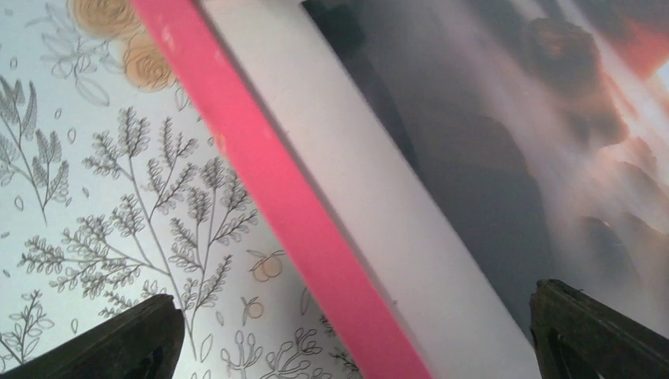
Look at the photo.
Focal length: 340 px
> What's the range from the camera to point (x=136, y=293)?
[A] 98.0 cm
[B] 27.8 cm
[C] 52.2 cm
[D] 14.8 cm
[D] 14.8 cm
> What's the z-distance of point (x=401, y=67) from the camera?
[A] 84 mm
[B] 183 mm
[B] 183 mm
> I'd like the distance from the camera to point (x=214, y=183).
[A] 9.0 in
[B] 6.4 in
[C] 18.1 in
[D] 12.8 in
[B] 6.4 in
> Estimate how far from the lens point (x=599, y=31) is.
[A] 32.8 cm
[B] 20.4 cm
[B] 20.4 cm
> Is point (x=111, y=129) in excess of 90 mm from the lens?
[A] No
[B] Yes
[B] Yes
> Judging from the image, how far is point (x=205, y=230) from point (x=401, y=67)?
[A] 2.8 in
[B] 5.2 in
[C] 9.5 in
[B] 5.2 in
